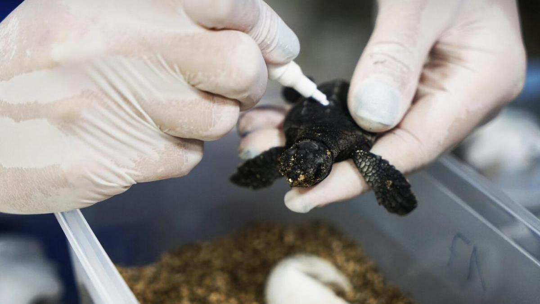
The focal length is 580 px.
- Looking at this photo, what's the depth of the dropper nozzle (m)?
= 0.20
